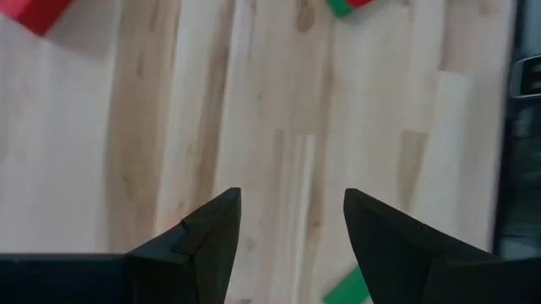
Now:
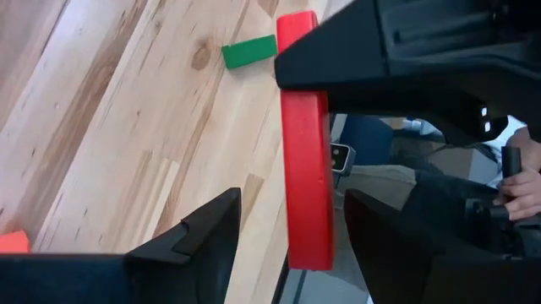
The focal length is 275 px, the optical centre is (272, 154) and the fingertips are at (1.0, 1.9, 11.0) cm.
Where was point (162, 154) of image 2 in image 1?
[294, 130]
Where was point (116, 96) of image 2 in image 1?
[236, 84]
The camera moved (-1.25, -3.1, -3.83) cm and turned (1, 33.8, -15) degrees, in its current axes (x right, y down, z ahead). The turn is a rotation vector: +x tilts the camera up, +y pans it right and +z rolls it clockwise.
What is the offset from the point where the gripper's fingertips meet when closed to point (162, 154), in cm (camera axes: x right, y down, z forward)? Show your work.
Match in image 1: (294, 130)
Lens distortion: small
Without the rotation = (294, 130) rotated by (-1, -33.8, 15) degrees = (127, 116)
Shift in y = 116 - 154 = -38 px
Pixels from centre = 116 - 154 = -38 px
Depth = (focal length · move down - pixels from centre · move ahead) / shift = (275 · (-3.1) - (-38) · (-3.83)) / (-38) = (-852.5 - 145.54) / (-38) = -998.04 / (-38) = 26.3 cm
Right of the camera = (x - centre x) · depth / focal length = (162 - 272) · 26.3 / 275 = -10.5 cm
Down from the camera = (y - centre y) · depth / focal length = (154 - 154) · 26.3 / 275 = 0.0 cm
From the fingertips = (right, down, depth) - fingertips = (-10.5, 0.0, 26.3) - (1.0, 1.9, 11.0) = (-11.5, -1.9, 15.3) cm
Would the fingertips close on that exact spot? no
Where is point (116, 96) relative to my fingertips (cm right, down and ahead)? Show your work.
Match in image 1: (236, 84)
Lens distortion: small
Without the rotation = (236, 84) rotated by (-1, -33.8, 15) degrees = (63, 36)
Shift in y = 36 - 96 = -60 px
Pixels from centre = 36 - 154 = -118 px
Depth = (focal length · move down - pixels from centre · move ahead) / shift = (275 · (-3.1) - (-118) · (-3.83)) / (-60) = (-852.5 - 451.94) / (-60) = -1304.44 / (-60) = 21.7 cm
Right of the camera ≈ -12.5 cm
Down from the camera ≈ -4.6 cm
From the fingertips = (right, down, depth) - fingertips = (-12.5, -4.6, 21.7) - (1.0, 1.9, 11.0) = (-13.5, -6.5, 10.7) cm
Would the fingertips close on that exact spot? no
